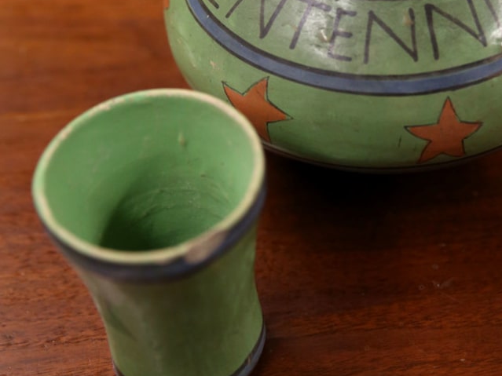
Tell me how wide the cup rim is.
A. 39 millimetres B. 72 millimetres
B. 72 millimetres
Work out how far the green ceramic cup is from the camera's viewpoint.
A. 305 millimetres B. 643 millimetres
B. 643 millimetres
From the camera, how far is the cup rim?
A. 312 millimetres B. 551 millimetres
B. 551 millimetres
